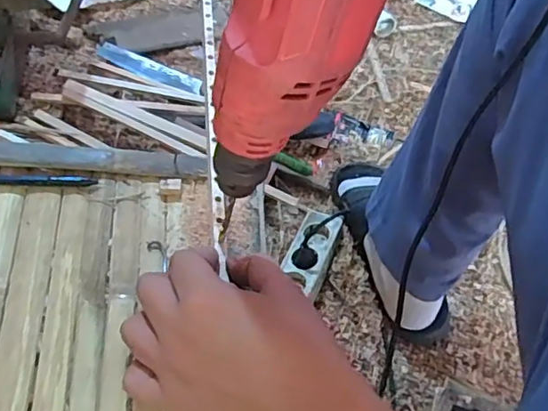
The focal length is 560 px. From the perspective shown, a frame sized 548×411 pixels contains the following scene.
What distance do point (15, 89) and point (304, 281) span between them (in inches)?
20.05

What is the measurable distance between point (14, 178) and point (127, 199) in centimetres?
8.3

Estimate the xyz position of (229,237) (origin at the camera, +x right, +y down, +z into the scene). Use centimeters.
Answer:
(-3.2, 2.3, 39.5)

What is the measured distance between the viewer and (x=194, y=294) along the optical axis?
11.72 inches

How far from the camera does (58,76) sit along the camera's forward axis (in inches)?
35.32

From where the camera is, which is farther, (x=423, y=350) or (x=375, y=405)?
(x=423, y=350)

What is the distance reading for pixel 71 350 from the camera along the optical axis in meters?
0.34

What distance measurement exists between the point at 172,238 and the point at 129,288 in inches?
1.96

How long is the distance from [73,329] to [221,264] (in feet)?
0.34

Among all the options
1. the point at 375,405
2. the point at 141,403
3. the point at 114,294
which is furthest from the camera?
the point at 114,294

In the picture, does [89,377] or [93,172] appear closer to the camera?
[89,377]

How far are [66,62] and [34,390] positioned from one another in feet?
2.40

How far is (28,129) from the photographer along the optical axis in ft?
2.63

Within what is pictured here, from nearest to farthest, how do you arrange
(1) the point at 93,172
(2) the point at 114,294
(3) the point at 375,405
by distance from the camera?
(3) the point at 375,405 → (2) the point at 114,294 → (1) the point at 93,172

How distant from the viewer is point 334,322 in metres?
0.78

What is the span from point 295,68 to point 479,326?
0.67m

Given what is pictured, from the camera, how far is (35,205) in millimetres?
392

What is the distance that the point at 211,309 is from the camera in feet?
0.96

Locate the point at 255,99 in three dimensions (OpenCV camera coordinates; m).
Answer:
(-0.008, -0.048, 0.251)

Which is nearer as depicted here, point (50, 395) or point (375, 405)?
point (375, 405)

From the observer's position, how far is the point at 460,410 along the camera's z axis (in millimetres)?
546

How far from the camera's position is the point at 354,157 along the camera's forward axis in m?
0.94

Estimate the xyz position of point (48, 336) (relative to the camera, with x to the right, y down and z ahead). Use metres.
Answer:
(-0.141, 0.082, 0.337)
